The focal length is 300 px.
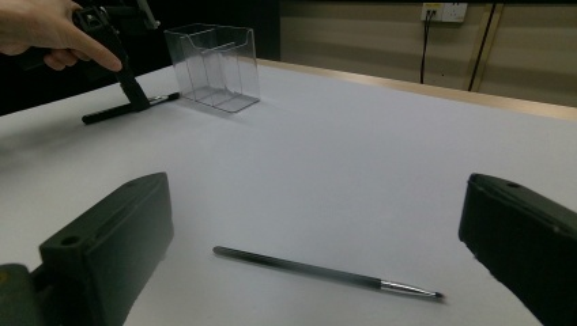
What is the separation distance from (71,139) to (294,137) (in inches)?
11.24

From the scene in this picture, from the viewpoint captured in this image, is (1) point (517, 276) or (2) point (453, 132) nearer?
(1) point (517, 276)

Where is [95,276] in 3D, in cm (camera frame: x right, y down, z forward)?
(-3.5, 2.1, 5.4)

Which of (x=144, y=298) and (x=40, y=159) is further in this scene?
(x=40, y=159)

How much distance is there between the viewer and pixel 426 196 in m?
0.247

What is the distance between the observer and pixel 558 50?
1.122 m

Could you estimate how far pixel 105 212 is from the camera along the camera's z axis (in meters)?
0.062

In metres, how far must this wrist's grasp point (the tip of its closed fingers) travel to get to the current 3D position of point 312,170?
0.177

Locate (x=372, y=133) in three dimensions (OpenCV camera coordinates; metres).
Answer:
(0.097, -0.033, 0.339)

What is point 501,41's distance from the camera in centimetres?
120.6

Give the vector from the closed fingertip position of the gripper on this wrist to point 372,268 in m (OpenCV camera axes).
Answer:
(0.046, 0.063, 0.081)

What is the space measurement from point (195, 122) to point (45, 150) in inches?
7.05

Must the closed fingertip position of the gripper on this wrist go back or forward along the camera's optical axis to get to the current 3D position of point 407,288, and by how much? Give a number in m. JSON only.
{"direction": "forward", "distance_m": 0.066}

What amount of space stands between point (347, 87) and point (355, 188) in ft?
0.817

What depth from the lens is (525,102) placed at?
1.395 feet

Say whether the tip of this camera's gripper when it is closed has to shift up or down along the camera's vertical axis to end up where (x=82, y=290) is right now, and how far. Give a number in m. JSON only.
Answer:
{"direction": "down", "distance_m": 0.016}

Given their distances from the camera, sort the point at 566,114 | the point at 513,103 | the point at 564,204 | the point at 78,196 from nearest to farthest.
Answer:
the point at 564,204, the point at 78,196, the point at 566,114, the point at 513,103

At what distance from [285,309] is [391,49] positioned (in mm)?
1513

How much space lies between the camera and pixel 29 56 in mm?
341

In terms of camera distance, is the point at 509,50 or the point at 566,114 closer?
the point at 566,114

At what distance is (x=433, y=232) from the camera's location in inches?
8.43

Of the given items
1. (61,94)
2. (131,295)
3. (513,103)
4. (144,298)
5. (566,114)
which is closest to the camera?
(131,295)

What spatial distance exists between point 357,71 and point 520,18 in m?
0.705

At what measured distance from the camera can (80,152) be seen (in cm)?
34.4

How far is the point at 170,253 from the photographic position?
21.5 centimetres

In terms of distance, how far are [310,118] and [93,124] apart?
0.302 metres

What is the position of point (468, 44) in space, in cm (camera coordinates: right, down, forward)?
(77.7, -51.0, 126.2)
